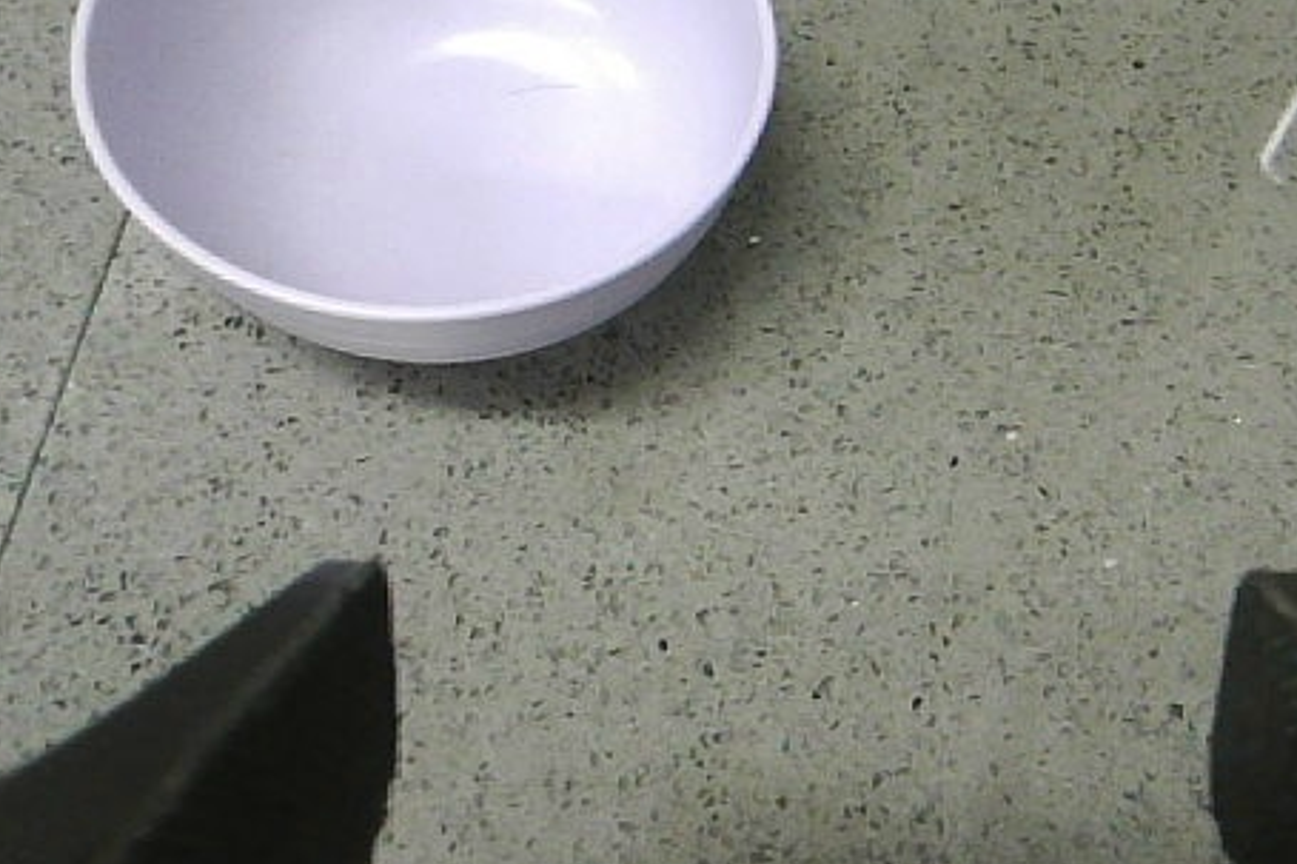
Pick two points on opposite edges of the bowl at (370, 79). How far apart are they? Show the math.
True size ≈ 12.9 cm
Edge pixels: (72, 79), (773, 79)
Apparent size = 773 - 72 = 701 px
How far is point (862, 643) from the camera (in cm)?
28.5
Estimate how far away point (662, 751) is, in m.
0.269
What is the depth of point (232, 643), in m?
0.098
